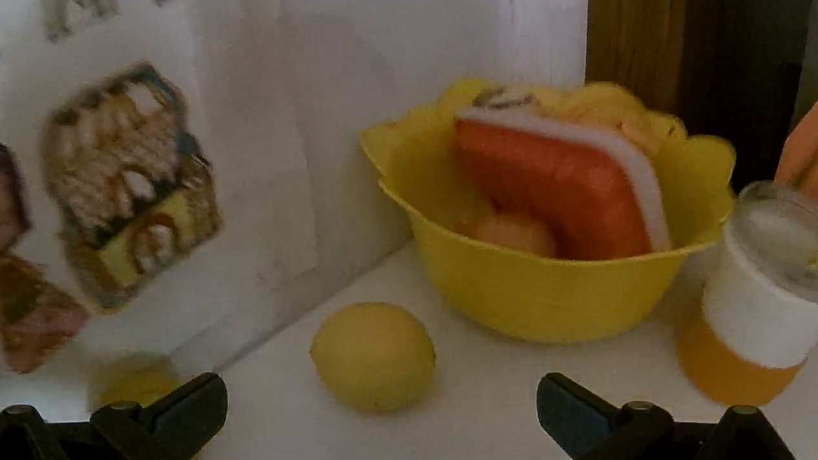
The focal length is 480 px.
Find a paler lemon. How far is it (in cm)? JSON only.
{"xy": [374, 356], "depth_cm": 22.5}
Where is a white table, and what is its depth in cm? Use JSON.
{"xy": [505, 436], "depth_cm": 22.8}
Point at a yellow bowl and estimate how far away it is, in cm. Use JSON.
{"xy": [537, 295], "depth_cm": 21.3}
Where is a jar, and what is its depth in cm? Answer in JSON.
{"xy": [762, 308], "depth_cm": 17.0}
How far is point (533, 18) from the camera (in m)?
0.342
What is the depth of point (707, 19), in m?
0.304
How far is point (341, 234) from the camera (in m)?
0.312
